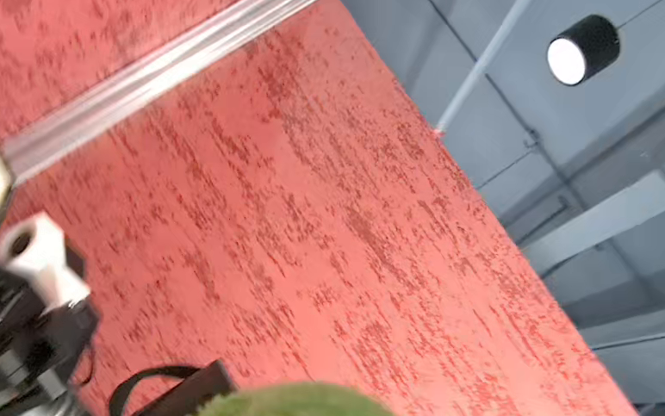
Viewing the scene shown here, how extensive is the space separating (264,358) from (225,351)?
0.154ft

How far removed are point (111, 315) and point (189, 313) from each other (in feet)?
0.30

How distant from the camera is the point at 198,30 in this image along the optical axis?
738 millimetres

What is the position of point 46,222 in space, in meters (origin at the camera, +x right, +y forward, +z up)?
(-0.175, 0.336, -0.009)

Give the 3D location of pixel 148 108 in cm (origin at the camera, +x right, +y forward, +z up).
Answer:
(-23.8, 73.2, 11.6)

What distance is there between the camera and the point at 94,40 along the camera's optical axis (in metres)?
0.63

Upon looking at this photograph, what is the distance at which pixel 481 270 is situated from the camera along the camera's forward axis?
2.402 feet

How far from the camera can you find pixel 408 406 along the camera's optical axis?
2.204ft

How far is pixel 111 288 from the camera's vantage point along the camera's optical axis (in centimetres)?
66.2

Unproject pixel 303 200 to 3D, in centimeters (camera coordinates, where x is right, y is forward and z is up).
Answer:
(-4.0, 72.6, 0.6)

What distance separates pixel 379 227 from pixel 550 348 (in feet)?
0.81

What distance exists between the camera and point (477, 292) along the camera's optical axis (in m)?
0.72

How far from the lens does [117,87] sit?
706 mm

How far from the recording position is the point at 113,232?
68.2 cm

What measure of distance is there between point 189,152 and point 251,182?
0.09m

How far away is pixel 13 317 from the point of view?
10.01 inches

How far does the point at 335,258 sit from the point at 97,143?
326 millimetres
